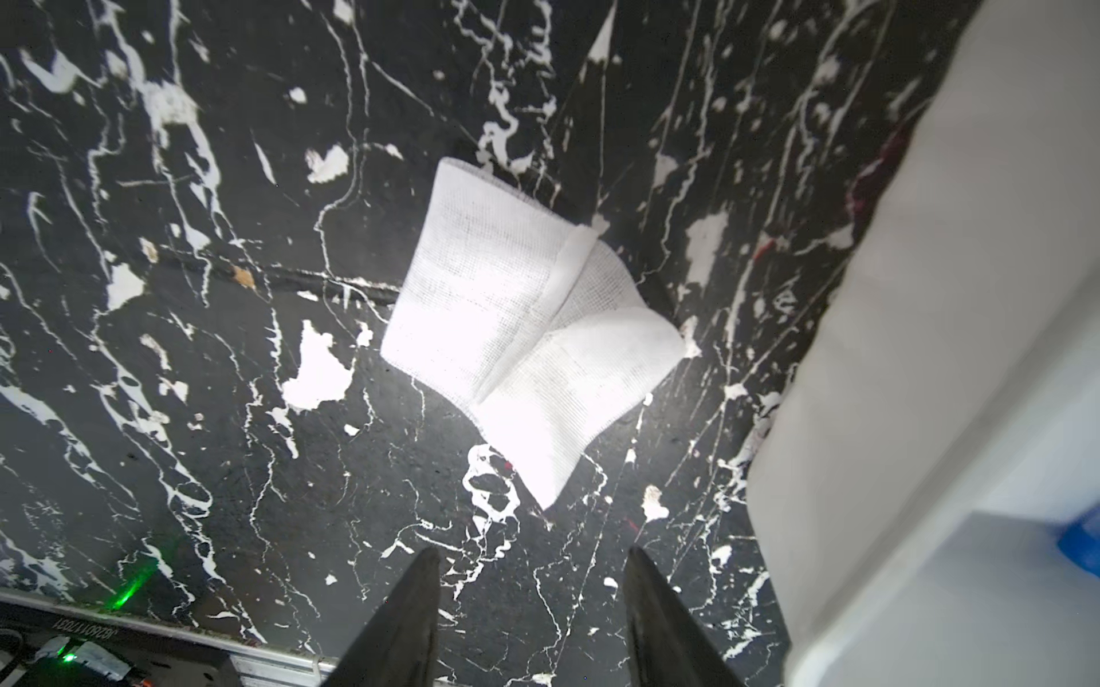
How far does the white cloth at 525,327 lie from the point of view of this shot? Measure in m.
0.129 m
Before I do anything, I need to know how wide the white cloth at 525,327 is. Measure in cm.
8.8 cm
